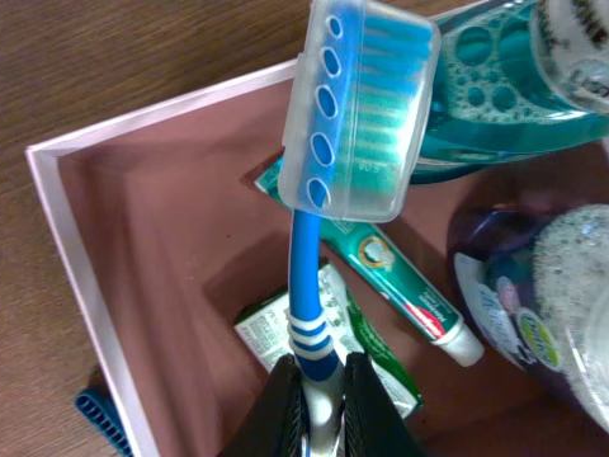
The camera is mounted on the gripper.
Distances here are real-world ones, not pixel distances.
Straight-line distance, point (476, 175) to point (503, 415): 13.6 centimetres.
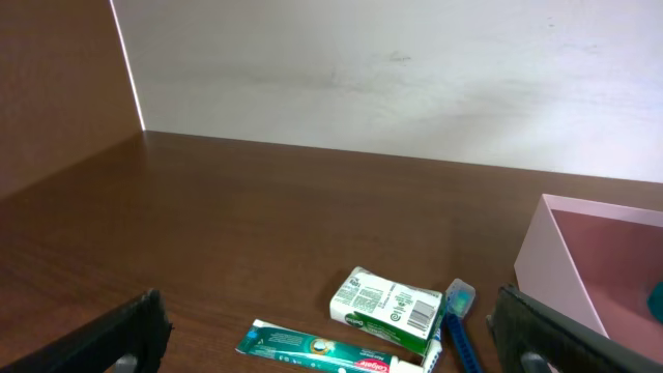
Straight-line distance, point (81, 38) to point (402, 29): 53.2 centimetres.
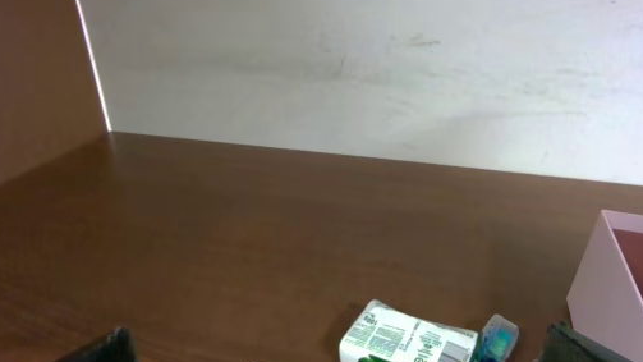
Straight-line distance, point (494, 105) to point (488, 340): 36.1 centimetres.
